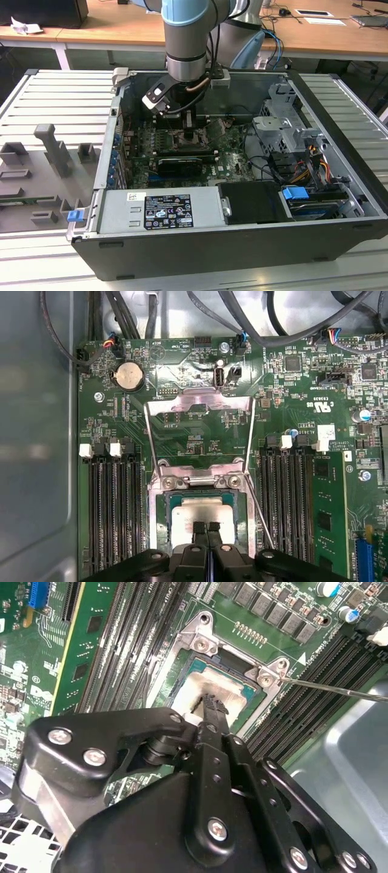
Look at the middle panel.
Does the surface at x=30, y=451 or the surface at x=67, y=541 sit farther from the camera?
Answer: The surface at x=67, y=541
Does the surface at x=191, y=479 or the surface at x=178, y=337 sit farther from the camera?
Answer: The surface at x=178, y=337
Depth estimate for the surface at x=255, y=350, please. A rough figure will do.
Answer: 18 cm
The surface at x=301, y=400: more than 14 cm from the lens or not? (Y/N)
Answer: Y
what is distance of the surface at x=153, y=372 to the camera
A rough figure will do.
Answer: 18 cm
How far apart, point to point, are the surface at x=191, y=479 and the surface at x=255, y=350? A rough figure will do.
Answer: 11 cm
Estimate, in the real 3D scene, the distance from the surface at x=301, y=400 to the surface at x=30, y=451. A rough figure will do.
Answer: 18 cm
